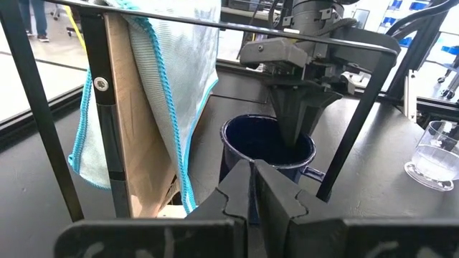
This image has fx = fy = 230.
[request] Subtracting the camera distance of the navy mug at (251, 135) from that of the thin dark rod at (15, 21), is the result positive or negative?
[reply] Negative
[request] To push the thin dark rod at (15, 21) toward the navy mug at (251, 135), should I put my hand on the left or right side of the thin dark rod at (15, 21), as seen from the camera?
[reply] Left
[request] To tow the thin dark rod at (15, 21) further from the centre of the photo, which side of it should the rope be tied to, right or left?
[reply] Left
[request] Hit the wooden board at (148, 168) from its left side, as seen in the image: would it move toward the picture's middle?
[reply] Yes
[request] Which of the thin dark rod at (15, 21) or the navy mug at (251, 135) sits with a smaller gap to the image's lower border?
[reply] The navy mug
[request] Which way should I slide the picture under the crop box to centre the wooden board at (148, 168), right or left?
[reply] Right
